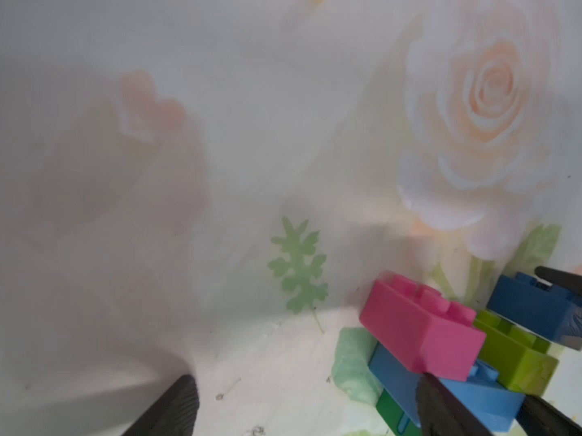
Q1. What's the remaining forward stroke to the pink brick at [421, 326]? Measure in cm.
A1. 1.1 centimetres.

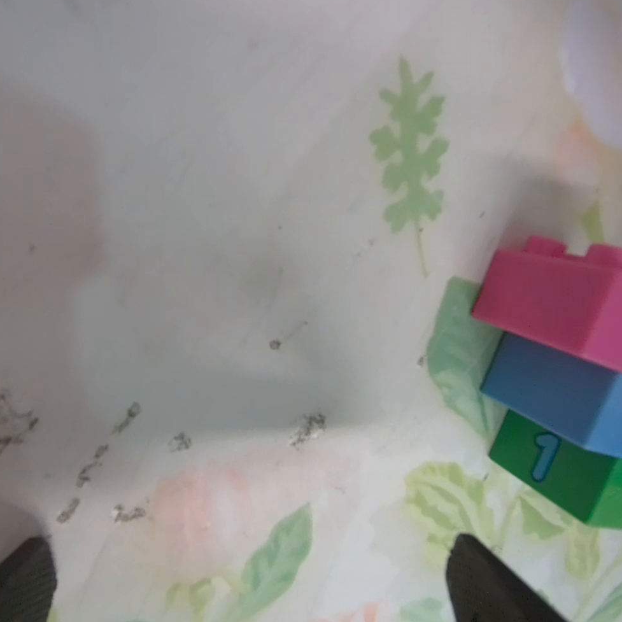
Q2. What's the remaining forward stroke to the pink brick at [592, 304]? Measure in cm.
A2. 2.5 centimetres.

